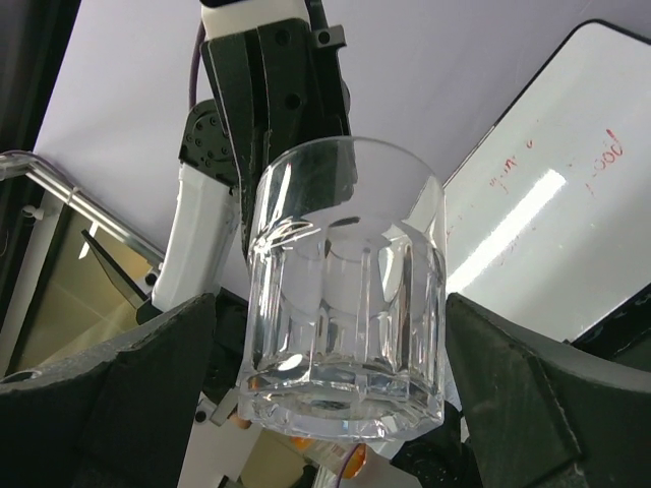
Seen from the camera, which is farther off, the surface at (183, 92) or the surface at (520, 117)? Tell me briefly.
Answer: That's the surface at (183, 92).
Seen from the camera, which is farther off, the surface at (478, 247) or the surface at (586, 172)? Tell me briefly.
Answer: That's the surface at (478, 247).
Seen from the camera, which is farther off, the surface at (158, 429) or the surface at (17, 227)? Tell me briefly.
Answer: That's the surface at (17, 227).
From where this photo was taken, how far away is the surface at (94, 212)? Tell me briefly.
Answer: Roughly 81.2cm from the viewpoint.
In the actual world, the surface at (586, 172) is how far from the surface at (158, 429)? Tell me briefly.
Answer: My estimate is 55.5cm.
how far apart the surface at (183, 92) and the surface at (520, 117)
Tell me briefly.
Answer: It's about 54.8cm.
